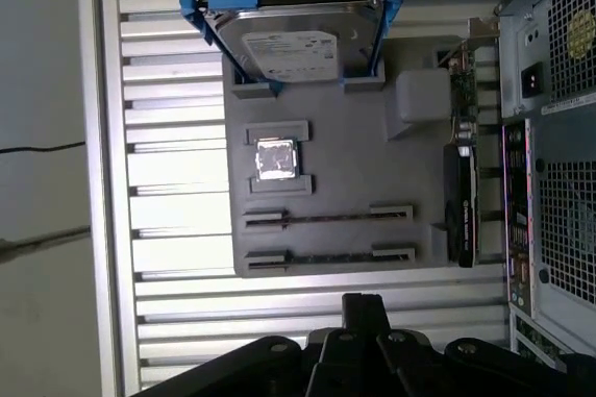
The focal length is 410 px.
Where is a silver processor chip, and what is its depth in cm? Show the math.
Pixel: (276, 153)
Edges: (255, 159), (296, 159)
Size in the image = 296 − 255 = 41 px
True size ≈ 3.5 cm
Distance = focal length × true size / size in the image = 410 × 3.5 / 41 = 35.0 cm
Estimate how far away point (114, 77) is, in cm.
37.1
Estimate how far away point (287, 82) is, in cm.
36.2
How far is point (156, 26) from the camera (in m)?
0.371
